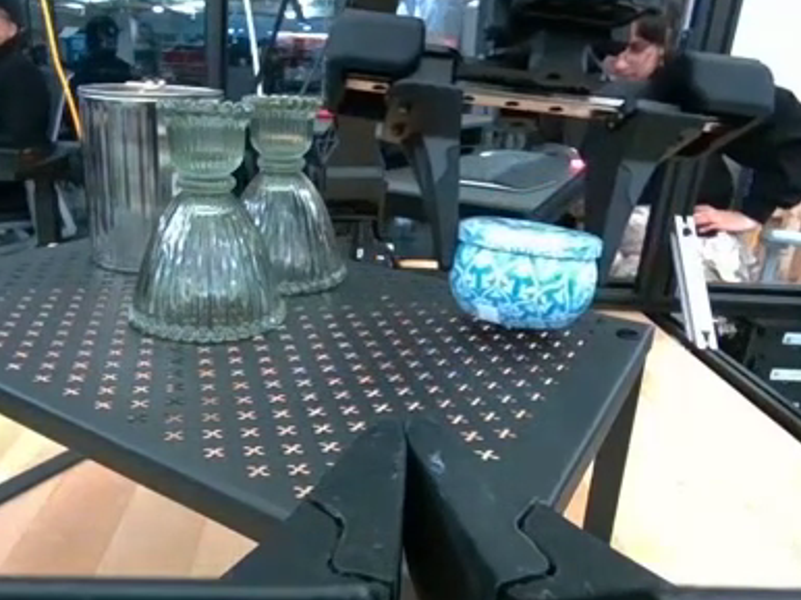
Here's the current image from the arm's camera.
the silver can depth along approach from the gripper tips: 0.25 m
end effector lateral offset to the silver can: Left 0.12 m
